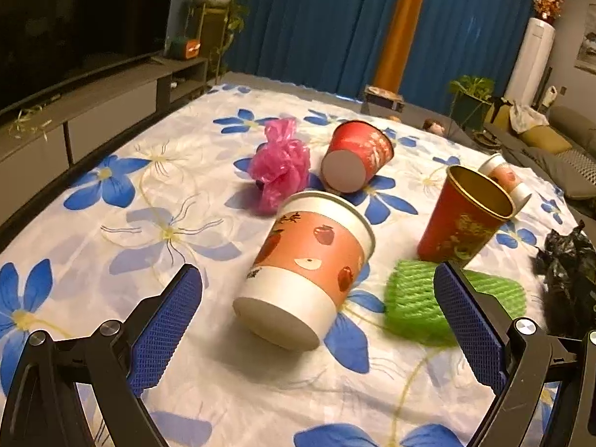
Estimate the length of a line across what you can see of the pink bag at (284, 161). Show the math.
Actual size: about 6.0 cm
Edge pixels: (247, 173), (309, 154)
Size in the image = sqrt((309 - 247)^2 + (173 - 154)^2) = 65 px
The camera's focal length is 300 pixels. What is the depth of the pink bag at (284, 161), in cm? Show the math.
Distance from the camera = focal length * actual size / size in the image = 300 * 6.0 / 65 = 27.7 cm
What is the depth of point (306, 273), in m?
0.148
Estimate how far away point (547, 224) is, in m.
0.401
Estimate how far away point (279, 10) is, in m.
2.824
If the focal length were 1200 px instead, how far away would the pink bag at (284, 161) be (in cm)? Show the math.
Distance from the camera = focal length * actual size / size in the image = 1200 * 6.0 / 65 = 110.8 cm
